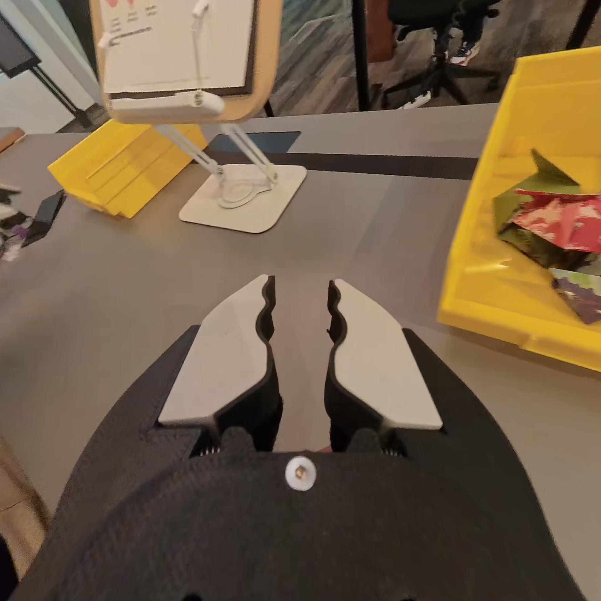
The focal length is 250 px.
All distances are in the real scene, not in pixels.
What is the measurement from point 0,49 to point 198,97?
186.8cm

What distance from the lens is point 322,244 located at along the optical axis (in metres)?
0.356

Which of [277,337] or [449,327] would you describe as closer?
[449,327]

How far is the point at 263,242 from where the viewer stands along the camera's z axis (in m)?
0.393

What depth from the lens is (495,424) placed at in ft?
0.205

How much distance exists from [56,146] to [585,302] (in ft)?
5.435

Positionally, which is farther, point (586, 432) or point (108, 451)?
point (586, 432)

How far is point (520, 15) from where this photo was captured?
6.162 feet

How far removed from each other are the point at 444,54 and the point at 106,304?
1.956 metres

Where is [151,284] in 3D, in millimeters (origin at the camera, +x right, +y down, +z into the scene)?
(-246, -26, 416)

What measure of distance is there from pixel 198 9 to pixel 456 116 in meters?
0.394

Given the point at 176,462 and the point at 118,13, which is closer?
the point at 176,462

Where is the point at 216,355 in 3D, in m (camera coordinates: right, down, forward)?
(-0.026, 0.017, 0.079)

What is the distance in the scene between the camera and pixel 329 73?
7.552ft

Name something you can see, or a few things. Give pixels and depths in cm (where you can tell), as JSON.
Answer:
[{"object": "table", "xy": [130, 292], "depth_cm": 42.2}, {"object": "white stand", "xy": [243, 198], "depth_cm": 45.1}, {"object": "yellow bin", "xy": [471, 260]}, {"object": "printed sheet", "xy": [175, 42], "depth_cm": 28.8}]

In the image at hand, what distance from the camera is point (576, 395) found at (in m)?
0.199

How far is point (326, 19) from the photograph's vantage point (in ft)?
10.278

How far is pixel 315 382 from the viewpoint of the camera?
10.29 inches
